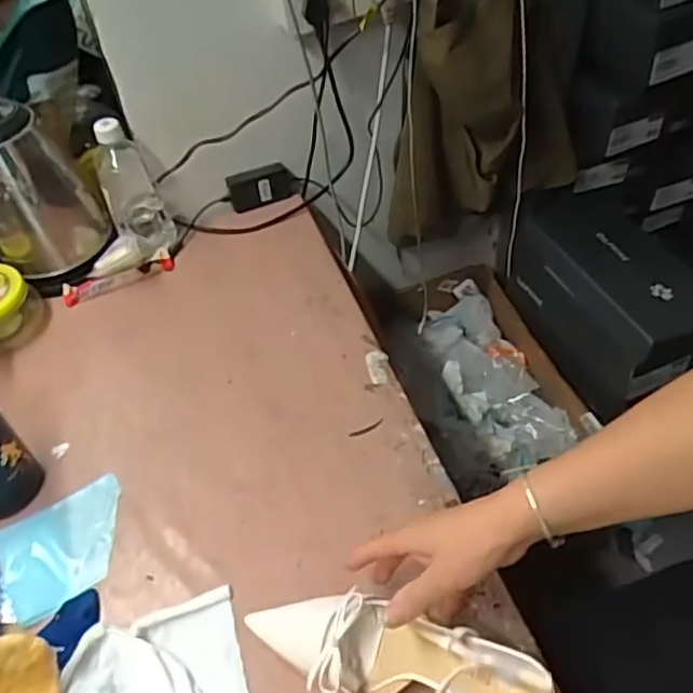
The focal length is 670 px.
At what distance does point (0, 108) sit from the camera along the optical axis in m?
0.75

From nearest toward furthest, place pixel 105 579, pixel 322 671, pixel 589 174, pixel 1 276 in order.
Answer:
pixel 322 671 < pixel 105 579 < pixel 1 276 < pixel 589 174

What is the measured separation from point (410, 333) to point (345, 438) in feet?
1.60

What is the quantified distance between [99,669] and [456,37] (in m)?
0.76

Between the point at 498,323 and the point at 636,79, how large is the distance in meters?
0.47

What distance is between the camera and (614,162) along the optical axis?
1078 mm

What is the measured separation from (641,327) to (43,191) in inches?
30.77

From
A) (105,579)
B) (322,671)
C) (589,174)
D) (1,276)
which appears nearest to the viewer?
(322,671)

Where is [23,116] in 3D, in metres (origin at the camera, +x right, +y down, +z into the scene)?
(-0.370, -0.264, 0.763)

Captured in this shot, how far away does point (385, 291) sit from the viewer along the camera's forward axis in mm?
1190

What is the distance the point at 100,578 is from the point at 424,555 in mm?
317

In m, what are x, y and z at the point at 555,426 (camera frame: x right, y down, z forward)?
(0.344, 0.132, 1.098)

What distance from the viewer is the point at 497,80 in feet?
2.92

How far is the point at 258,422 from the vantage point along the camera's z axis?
720 mm

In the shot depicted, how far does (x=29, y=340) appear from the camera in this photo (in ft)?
2.70

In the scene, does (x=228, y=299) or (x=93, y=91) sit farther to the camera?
(x=93, y=91)

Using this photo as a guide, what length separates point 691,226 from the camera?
128.2 centimetres

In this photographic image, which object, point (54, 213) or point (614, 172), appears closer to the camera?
point (54, 213)

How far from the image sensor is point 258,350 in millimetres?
776

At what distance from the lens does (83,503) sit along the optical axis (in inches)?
26.17

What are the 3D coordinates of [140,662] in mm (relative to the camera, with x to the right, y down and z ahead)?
(-170, 261, 552)

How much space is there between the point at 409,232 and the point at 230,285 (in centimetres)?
35.0

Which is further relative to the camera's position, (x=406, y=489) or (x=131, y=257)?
(x=131, y=257)
